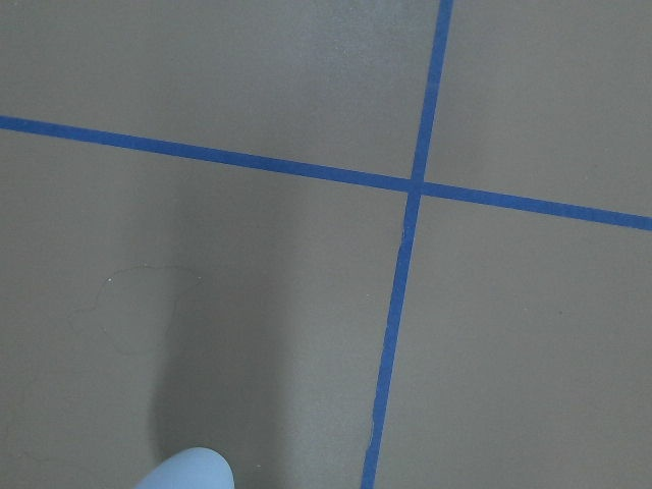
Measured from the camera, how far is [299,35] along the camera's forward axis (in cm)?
36.2

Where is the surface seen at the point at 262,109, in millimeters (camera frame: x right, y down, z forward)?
(-49, -103, 363)

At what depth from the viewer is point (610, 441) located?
365 millimetres

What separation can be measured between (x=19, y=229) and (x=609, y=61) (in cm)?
47.6

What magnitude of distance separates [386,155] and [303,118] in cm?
7.0

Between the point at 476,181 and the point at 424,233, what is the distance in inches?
2.23

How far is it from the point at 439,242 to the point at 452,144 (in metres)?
0.077

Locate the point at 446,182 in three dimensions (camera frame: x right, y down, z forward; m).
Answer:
(0.093, -0.046, 0.364)

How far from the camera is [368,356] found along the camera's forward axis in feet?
1.197

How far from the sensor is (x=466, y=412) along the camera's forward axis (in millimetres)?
365

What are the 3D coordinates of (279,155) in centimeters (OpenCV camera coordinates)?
(-3.6, -6.8, 36.4)

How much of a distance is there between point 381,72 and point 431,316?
192 millimetres

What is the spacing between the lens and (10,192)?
0.364 meters

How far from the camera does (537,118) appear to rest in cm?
36.3

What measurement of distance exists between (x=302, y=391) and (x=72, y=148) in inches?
10.21

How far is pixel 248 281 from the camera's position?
365 millimetres

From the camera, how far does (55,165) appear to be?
1.193 feet

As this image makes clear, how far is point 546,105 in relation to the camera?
0.363 meters
